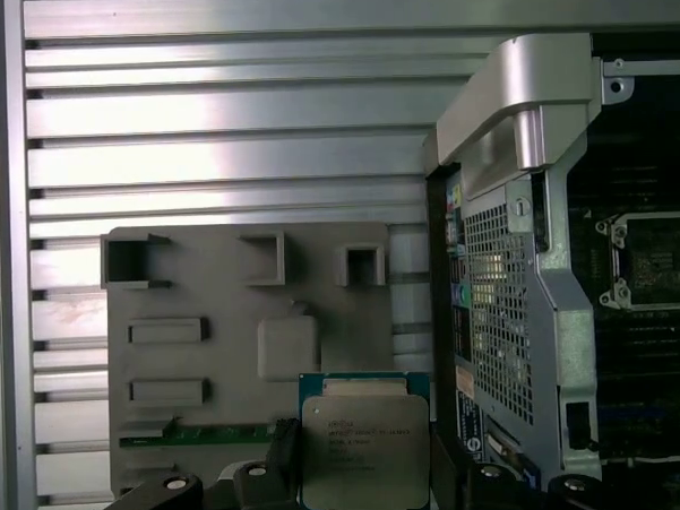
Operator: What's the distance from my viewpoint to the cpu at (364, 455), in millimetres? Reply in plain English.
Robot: Estimated at 148 mm.
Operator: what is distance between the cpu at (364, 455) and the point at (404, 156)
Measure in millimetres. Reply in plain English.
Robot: Close to 260 mm.
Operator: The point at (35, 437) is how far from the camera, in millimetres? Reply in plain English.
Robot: That's 341 mm.
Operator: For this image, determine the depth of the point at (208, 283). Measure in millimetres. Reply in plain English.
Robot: 344 mm.
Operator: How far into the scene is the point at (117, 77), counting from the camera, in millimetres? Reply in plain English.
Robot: Around 355 mm.
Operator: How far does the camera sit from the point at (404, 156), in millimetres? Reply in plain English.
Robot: About 359 mm.
